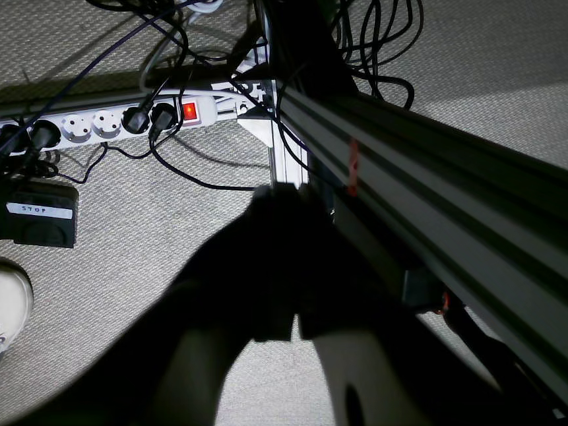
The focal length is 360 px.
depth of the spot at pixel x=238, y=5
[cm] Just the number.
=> 57.7
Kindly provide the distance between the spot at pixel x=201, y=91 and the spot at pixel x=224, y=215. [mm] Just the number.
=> 254
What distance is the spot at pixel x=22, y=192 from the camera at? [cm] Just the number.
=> 59.4
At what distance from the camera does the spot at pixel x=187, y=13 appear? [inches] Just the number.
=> 22.4
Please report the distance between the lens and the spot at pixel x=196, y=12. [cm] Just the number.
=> 57.1
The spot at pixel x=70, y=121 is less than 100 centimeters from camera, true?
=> Yes.
